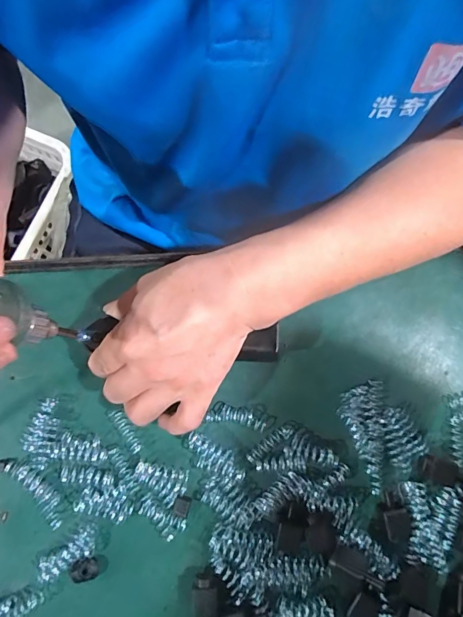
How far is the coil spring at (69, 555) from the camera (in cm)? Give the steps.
Endpoints: (36, 578), (98, 532)
True span ≈ 5.7 cm
Span in pixels = √((98 − 36)² + (578 − 532)²) = 77 px
Focal length ≈ 400 px
Depth = focal length × true span / span in pixels = 400 × 5.7 / 77 = 29.6 cm
